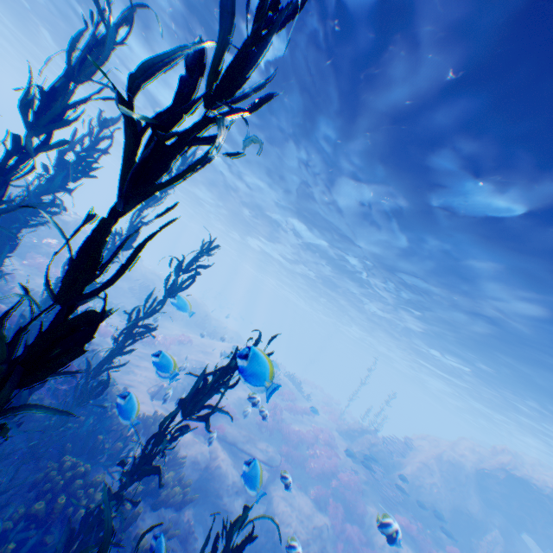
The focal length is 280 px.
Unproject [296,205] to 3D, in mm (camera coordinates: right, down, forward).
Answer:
(1258, -4415, 17125)

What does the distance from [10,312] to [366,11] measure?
819cm

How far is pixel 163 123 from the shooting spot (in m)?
1.92

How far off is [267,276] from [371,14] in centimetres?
5314

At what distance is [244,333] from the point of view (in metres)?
62.0

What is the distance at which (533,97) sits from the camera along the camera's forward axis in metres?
5.42

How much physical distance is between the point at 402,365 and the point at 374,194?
131ft

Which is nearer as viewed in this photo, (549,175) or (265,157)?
(549,175)

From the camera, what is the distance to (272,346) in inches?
3120

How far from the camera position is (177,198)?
45.8 m

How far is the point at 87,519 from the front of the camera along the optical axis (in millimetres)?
3848

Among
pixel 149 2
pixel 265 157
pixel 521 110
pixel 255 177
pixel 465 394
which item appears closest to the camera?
pixel 521 110

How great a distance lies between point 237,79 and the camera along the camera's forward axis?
2.03 m

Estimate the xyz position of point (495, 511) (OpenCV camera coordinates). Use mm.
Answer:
(15014, 16081, 18953)

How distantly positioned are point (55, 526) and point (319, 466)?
14955mm

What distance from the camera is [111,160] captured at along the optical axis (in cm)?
5953

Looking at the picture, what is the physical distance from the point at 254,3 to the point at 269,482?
19913 millimetres

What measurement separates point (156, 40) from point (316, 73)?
8386 mm

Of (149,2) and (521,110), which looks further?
(149,2)

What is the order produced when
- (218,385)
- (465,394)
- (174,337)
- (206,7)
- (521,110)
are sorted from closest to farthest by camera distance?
(218,385) < (521,110) < (206,7) < (174,337) < (465,394)

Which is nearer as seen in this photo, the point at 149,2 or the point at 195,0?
the point at 195,0

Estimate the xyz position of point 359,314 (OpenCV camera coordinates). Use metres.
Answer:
(9.73, 4.49, 32.28)

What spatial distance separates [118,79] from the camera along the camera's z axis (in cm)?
1836
